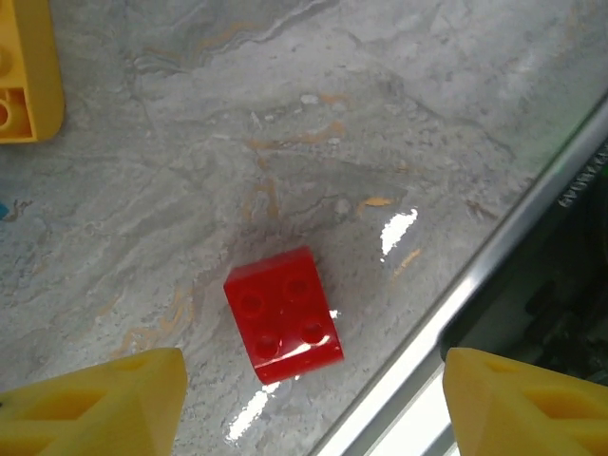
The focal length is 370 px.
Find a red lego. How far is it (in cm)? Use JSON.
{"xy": [283, 313], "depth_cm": 12.6}
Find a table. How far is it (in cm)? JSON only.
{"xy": [313, 114], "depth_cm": 13.6}
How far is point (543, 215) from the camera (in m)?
0.148
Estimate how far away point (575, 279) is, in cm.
14.7
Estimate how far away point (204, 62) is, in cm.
13.0
